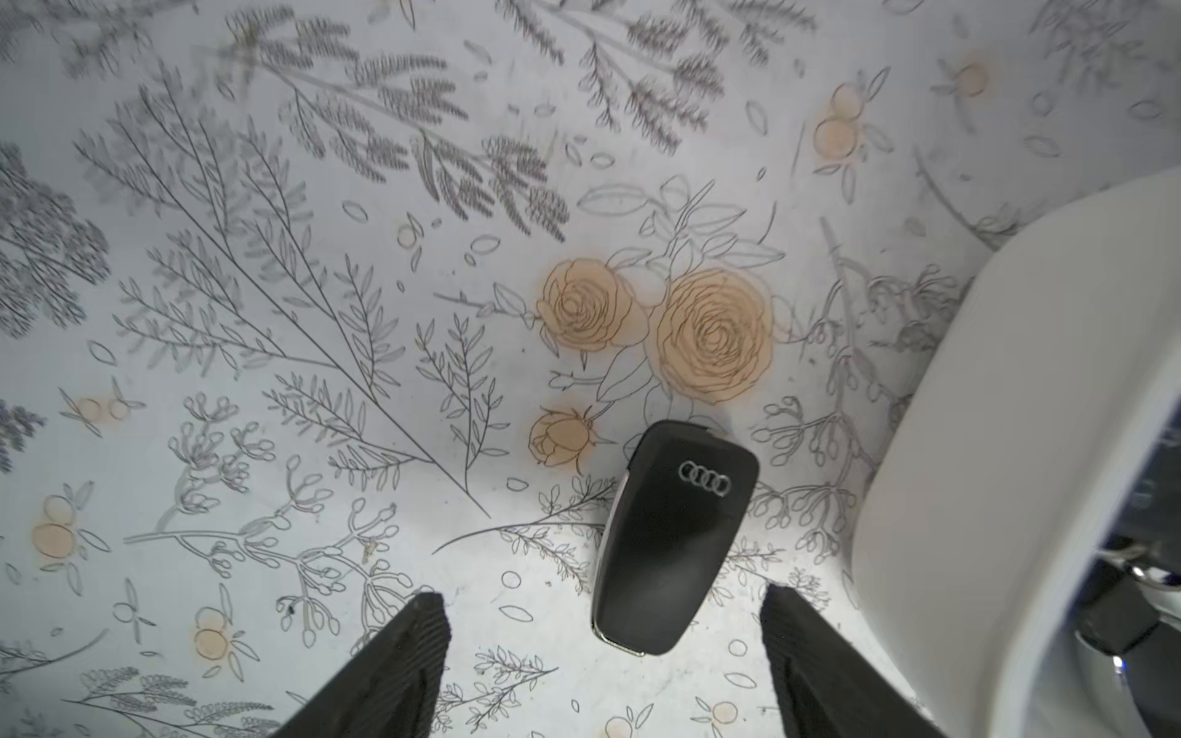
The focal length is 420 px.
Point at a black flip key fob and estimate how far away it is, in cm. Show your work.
Location: (683, 498)
Opposite edges: (621, 648), (709, 432)
Size in the image = √((709 - 621)² + (648 - 432)²) = 233 px
True size ≈ 6.5 cm
Distance = focal length · true size / size in the image = 420 · 6.5 / 233 = 11.7 cm
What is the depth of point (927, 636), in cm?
9.0
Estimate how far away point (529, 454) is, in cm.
13.3
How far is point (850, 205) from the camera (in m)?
0.126
